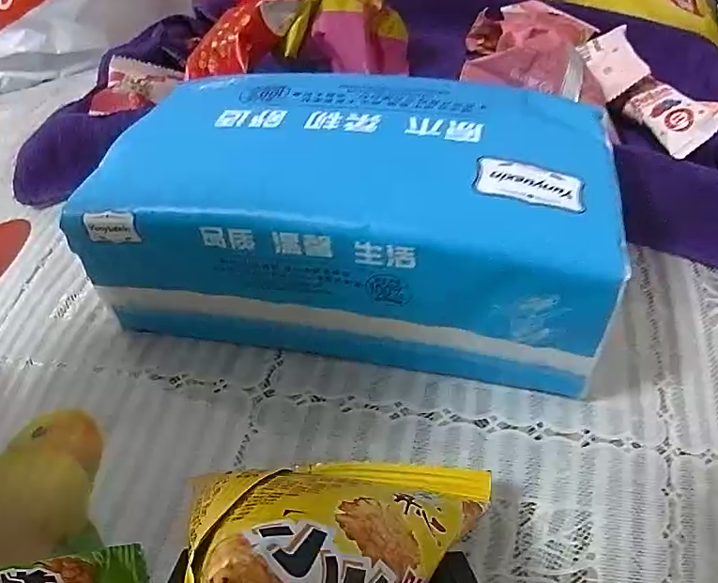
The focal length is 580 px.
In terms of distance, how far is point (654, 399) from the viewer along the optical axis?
0.160 m

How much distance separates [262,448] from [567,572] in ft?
0.292

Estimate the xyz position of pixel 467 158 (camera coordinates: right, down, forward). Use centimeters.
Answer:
(2.8, -3.5, 14.6)

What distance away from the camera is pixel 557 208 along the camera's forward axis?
0.435 feet

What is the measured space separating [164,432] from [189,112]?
0.103 meters

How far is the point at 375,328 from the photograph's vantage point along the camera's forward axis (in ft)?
0.522

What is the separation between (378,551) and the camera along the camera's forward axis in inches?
3.43

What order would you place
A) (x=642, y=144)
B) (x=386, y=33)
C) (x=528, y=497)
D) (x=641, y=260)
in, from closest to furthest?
1. (x=528, y=497)
2. (x=641, y=260)
3. (x=642, y=144)
4. (x=386, y=33)

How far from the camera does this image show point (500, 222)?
131mm

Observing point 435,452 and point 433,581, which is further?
point 435,452

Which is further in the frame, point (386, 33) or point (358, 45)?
point (386, 33)

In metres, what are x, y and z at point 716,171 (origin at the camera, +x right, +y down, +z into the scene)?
(0.132, -0.052, 0.185)

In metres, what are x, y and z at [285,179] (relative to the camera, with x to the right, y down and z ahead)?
(-0.018, -0.029, 0.147)

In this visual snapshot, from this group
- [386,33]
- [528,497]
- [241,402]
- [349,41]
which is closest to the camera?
[528,497]

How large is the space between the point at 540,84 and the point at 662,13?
0.204 metres

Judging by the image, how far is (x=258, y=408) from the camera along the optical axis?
0.543 feet

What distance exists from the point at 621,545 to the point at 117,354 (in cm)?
16.8

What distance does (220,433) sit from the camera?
0.160m

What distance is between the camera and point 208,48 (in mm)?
268

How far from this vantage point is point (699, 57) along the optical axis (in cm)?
29.3

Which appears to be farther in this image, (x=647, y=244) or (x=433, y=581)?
(x=647, y=244)

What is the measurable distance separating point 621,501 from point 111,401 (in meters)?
0.157

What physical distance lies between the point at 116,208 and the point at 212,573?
111mm
